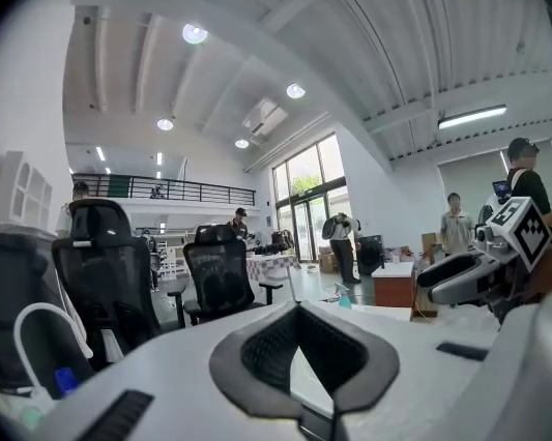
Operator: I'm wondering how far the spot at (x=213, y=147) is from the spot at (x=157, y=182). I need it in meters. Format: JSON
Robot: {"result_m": 2.93}
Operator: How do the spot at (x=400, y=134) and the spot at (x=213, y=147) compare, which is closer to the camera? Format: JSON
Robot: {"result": "spot at (x=400, y=134)"}
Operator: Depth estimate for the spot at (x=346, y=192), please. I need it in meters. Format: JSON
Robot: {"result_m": 4.62}
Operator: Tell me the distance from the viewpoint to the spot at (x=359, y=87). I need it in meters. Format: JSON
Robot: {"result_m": 1.41}
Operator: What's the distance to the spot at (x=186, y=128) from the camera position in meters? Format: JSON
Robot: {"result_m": 5.90}
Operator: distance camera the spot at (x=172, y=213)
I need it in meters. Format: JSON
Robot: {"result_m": 5.49}
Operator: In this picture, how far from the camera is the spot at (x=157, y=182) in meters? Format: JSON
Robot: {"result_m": 5.45}
